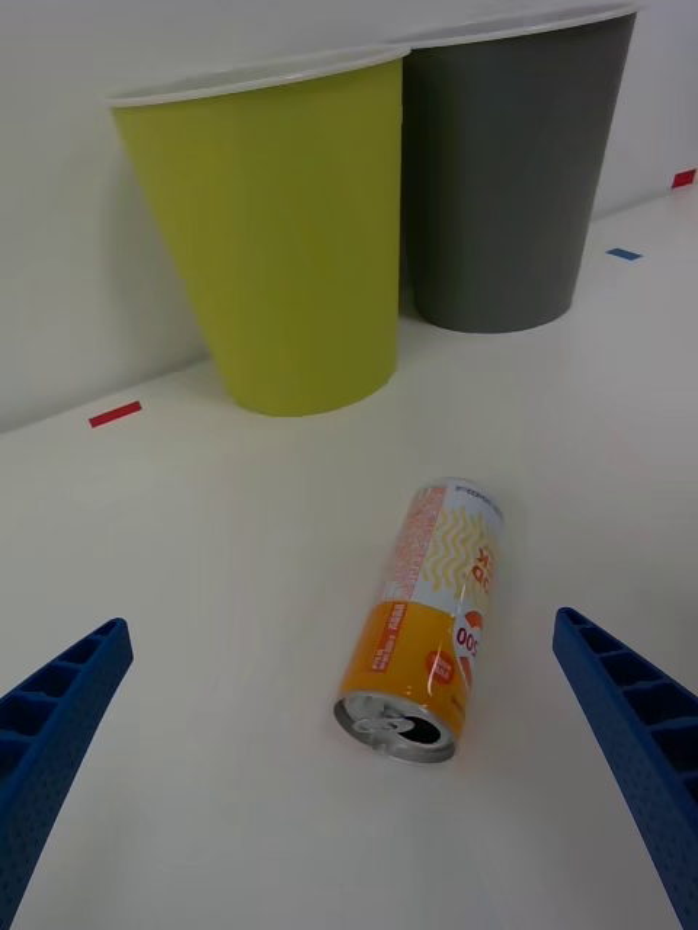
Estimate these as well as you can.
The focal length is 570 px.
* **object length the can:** 5.3 inches
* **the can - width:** 1.8 inches
